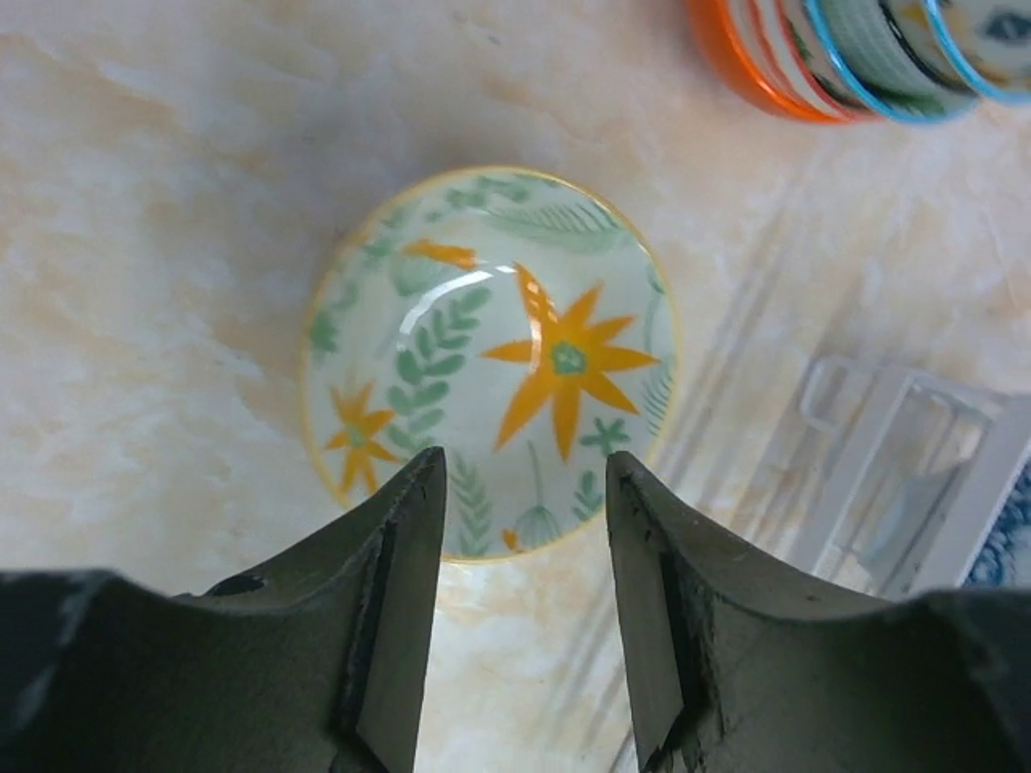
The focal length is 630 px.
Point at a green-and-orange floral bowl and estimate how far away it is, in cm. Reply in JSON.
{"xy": [492, 321], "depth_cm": 23.0}
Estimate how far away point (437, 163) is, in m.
0.233
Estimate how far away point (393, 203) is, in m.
0.170
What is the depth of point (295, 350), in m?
0.230
